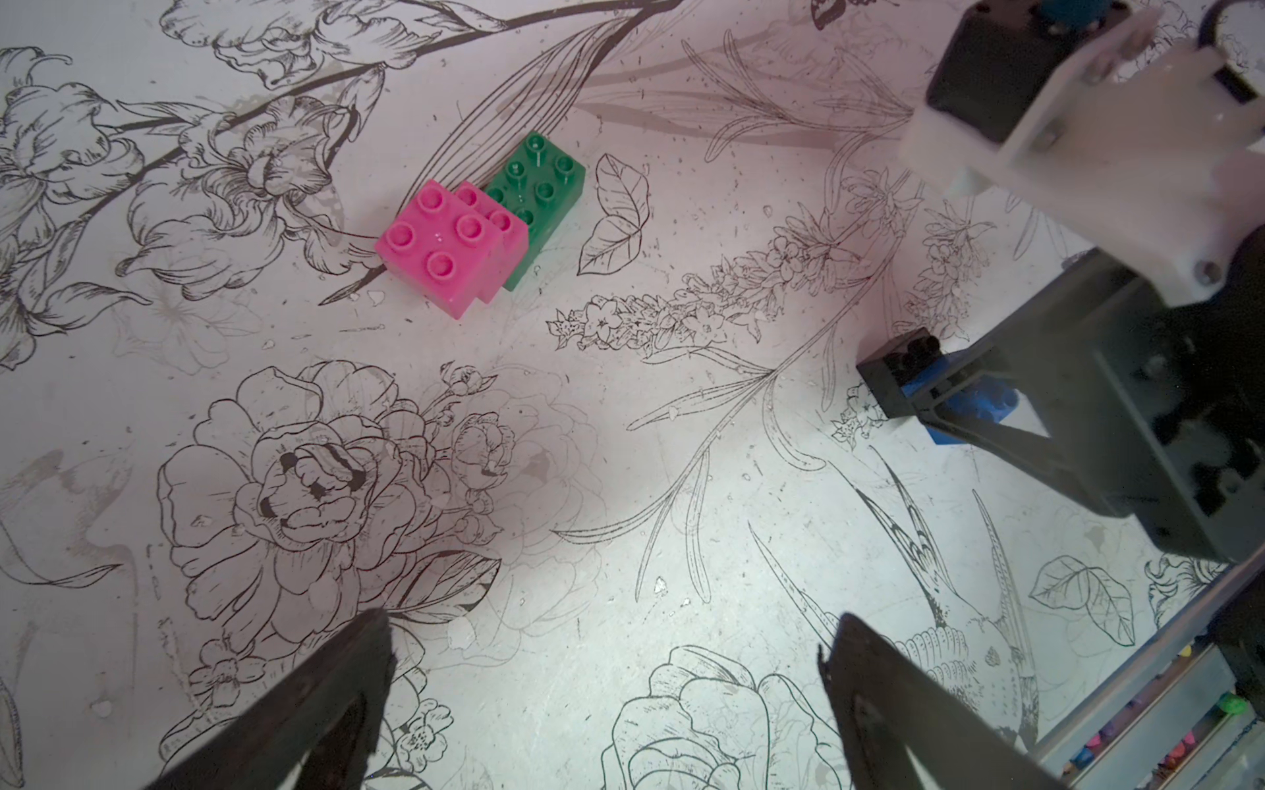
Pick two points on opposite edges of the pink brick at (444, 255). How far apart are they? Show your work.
Actual size ≈ 3.2 cm
Edge pixels: (419, 288), (479, 212)
Apparent size = √((479 - 419)² + (288 - 212)²) = 97 px
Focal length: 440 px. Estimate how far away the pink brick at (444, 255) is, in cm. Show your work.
Depth = focal length · actual size / apparent size = 440 · 3.2 / 97 = 14.5 cm
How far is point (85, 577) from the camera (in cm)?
17.0
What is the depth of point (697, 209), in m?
0.240
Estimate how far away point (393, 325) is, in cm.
20.4
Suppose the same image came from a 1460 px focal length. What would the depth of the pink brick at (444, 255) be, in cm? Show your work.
Depth = focal length · actual size / apparent size = 1460 · 3.2 / 97 = 48.2 cm
